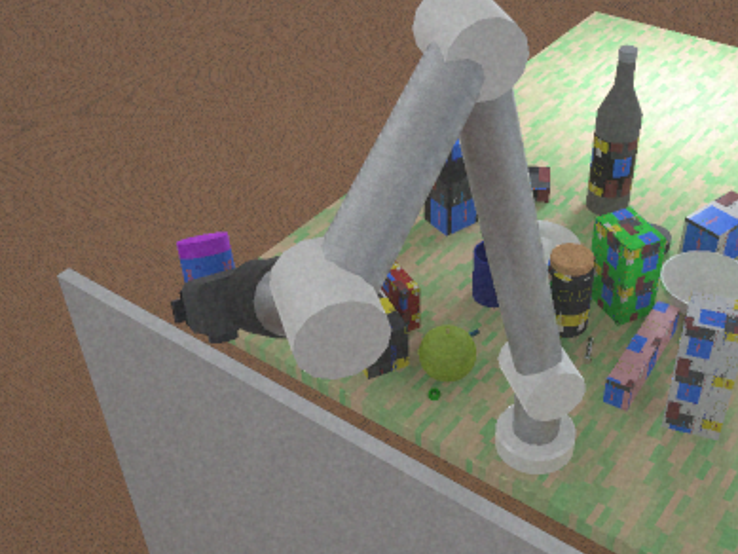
**The jar located at (571, 287) or the point at (124, 490): which one is nearer the camera?
[1] the point at (124, 490)
[2] the jar located at (571, 287)**
2

**Estimate the real-world distance between the box located at (706, 365) and the jar located at (571, 287).
[1] 0.24 meters
[2] 0.39 meters**
1

**What's the distance to the box located at (706, 365) from the camera position?
[1] 1.16 meters
[2] 0.69 meters
[3] 0.41 meters**
1

